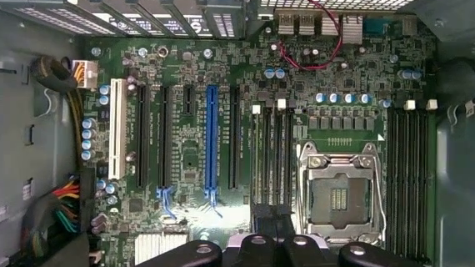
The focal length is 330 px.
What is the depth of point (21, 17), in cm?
22.1
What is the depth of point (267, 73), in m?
0.292
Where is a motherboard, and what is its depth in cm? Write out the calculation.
Location: (203, 131)
Edge pixels: (82, 152), (432, 132)
Span in the image = sqrt((432 - 82)**2 + (152 - 132)**2) = 351 px
True span ~ 31.7 cm
Depth = focal length * true span / span in the image = 330 * 31.7 / 351 = 29.8 cm
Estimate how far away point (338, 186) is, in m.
0.298
